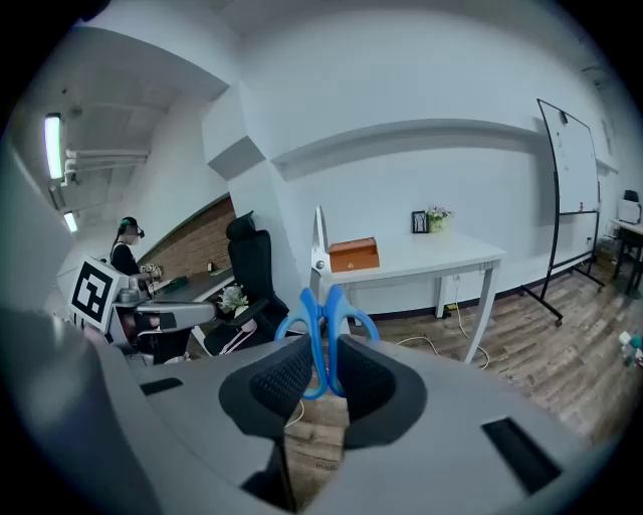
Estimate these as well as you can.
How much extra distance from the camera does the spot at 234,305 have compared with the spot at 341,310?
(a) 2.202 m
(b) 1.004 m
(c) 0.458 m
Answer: (b) 1.004 m
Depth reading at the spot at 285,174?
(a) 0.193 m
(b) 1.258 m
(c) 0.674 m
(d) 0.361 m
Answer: (b) 1.258 m
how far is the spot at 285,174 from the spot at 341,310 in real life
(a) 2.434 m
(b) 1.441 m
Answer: (b) 1.441 m
